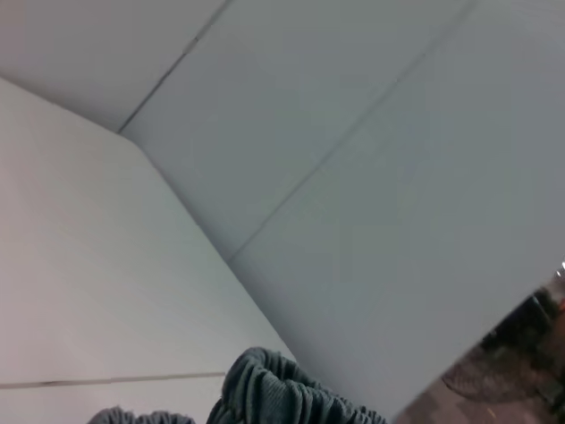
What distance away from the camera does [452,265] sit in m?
0.795

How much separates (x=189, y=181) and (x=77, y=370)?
0.583 metres

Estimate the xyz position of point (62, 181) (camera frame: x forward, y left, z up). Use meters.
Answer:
(0.736, 0.297, 0.042)

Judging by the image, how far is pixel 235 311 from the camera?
796 millimetres

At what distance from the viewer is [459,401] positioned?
2.678m

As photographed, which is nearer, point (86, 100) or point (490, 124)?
point (490, 124)

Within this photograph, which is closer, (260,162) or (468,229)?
(468,229)

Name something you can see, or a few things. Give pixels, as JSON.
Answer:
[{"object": "gathered waistband", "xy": [282, 389]}]

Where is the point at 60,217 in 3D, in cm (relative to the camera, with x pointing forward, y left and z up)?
(65.3, 26.5, -0.7)

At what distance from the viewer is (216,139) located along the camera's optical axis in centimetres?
99.9

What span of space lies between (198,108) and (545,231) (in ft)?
2.040

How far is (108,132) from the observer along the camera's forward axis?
1.029 metres

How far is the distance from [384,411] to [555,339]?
2.070 m

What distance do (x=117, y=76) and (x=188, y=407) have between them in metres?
0.651

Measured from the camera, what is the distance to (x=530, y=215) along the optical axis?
0.760 metres

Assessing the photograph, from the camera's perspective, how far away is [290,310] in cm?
89.8

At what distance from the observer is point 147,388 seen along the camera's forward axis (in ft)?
1.695
